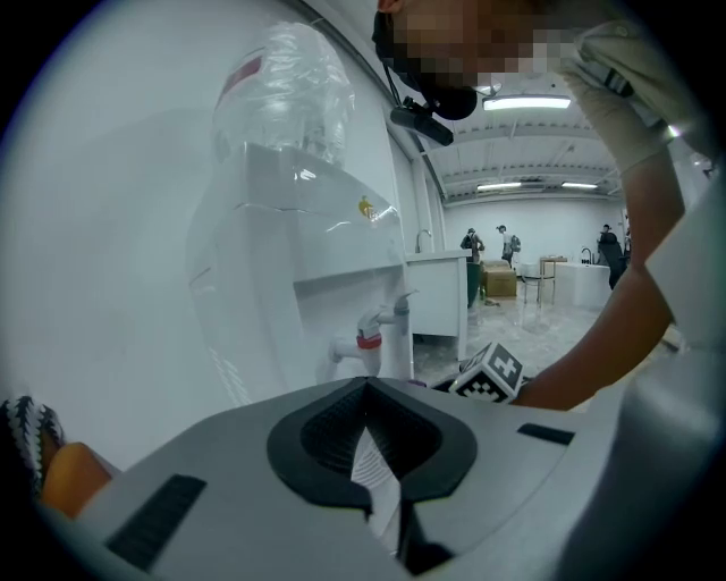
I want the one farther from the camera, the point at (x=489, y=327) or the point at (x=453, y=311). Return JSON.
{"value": "point at (x=489, y=327)"}

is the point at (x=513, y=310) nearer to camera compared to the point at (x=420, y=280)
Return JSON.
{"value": false}

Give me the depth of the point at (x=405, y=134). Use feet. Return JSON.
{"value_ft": 6.4}

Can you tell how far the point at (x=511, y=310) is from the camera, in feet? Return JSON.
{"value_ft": 6.9}

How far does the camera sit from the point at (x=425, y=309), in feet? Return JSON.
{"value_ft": 4.2}

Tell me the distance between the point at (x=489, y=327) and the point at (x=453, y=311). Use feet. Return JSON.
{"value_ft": 3.2}

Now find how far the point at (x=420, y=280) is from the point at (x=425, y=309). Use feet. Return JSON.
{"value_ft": 0.8}

